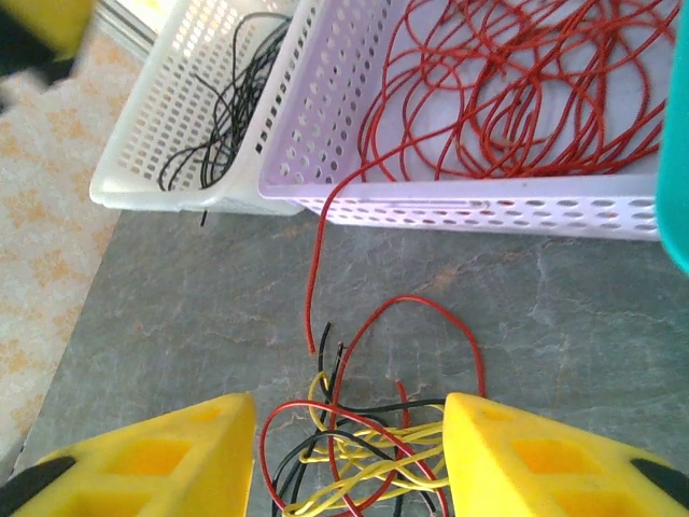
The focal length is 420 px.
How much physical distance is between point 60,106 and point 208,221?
370mm

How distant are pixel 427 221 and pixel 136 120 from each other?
0.36 metres

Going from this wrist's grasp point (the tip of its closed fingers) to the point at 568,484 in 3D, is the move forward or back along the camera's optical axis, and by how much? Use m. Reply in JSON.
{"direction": "back", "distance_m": 0.036}

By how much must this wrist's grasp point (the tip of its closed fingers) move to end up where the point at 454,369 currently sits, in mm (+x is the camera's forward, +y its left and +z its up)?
(164, -65, -35)

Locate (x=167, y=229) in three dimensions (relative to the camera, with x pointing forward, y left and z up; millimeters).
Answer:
(528, 228, 31)

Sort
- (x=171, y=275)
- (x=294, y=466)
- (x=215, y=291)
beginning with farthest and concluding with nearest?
(x=171, y=275), (x=215, y=291), (x=294, y=466)

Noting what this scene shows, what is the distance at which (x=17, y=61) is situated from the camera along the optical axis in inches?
6.60

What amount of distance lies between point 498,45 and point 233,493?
33.5 centimetres

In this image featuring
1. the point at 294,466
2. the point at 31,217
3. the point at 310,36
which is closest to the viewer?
the point at 294,466

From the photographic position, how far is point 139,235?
1.869 feet

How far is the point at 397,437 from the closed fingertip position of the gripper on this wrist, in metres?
0.16

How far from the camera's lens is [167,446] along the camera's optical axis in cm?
7.0

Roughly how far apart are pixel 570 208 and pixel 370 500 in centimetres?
18.6

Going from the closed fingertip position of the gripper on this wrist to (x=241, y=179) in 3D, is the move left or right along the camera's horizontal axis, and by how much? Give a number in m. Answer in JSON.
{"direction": "left", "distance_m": 0.073}

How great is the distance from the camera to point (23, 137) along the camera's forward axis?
0.60m

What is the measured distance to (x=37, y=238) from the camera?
2.039 ft

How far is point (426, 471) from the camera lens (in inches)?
8.58

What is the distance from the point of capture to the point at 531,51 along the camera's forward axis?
11.83 inches

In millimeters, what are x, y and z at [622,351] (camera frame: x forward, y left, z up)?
(211, -138, -49)

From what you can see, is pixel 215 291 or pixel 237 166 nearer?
pixel 237 166

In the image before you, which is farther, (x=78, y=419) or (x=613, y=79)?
(x=78, y=419)

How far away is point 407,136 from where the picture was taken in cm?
34.0

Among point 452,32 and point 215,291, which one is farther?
point 215,291

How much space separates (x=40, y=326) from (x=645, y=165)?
2.510 feet

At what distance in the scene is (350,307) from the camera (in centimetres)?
32.0

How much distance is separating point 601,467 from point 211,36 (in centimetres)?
57.5

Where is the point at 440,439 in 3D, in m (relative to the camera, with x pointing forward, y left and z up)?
(0.237, -0.052, -0.105)
